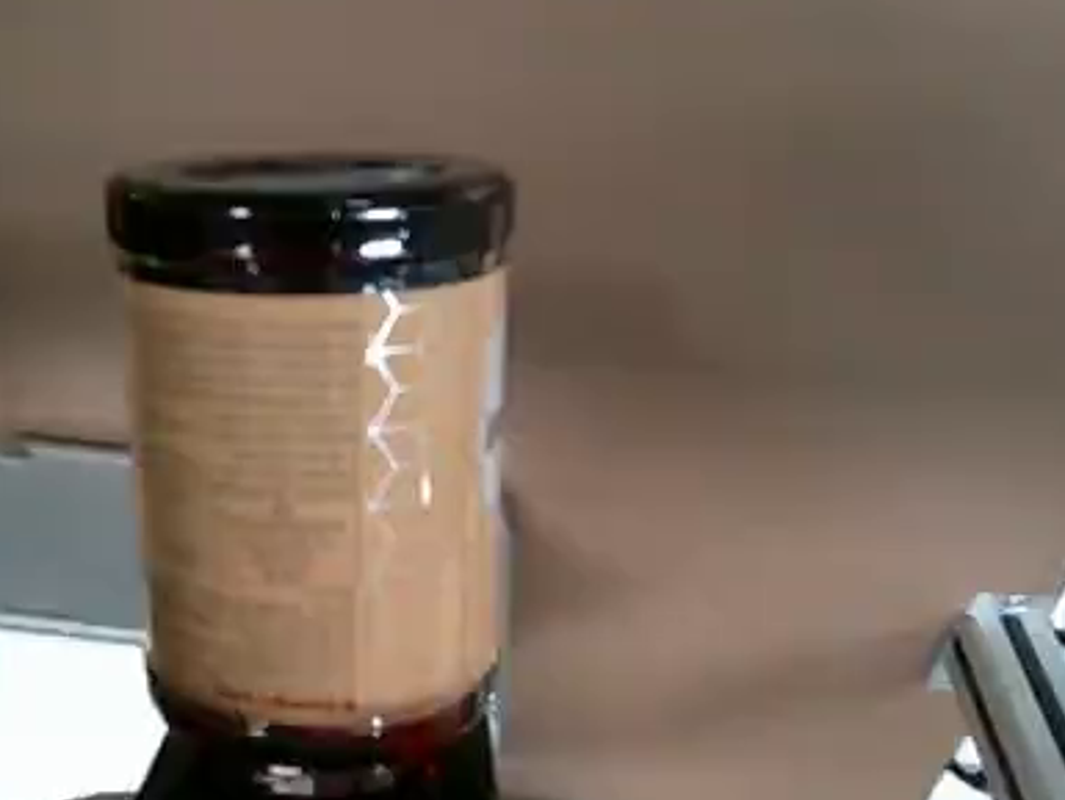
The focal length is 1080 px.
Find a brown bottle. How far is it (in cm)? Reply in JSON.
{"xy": [313, 297], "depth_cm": 10.0}
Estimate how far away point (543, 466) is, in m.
0.50
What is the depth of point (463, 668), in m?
0.12
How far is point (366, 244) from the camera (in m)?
0.10
